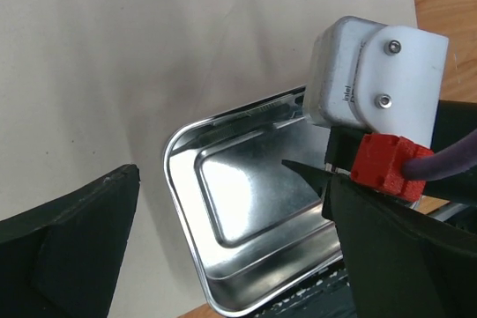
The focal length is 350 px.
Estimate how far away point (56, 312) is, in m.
0.08
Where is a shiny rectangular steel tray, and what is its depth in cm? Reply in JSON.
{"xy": [259, 236], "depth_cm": 32.2}
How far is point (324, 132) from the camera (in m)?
0.34
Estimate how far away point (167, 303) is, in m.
0.29
